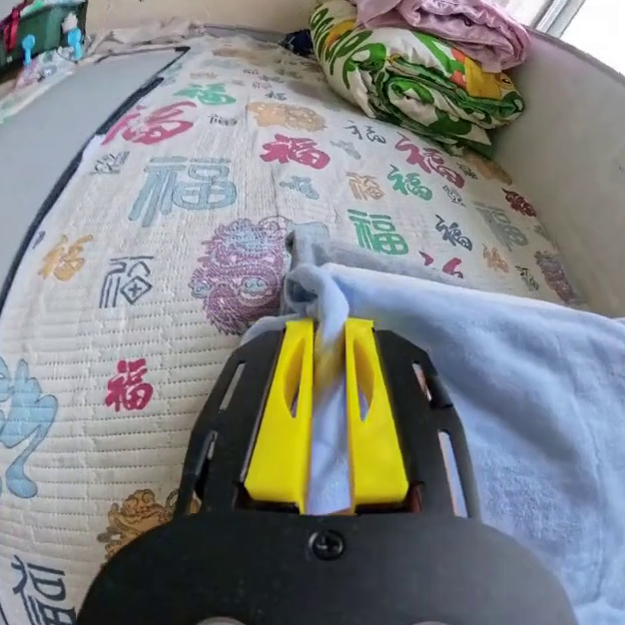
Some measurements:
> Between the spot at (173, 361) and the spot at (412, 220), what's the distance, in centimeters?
I get 83.6 cm.
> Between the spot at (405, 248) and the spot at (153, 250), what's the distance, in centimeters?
I get 68.0 cm.
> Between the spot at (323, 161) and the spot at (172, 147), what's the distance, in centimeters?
I get 52.7 cm.
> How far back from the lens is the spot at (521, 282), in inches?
About 36.7 in.
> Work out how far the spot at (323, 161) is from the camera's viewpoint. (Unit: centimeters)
I'd say 94.8 cm.
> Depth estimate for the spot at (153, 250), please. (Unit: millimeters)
578 mm.
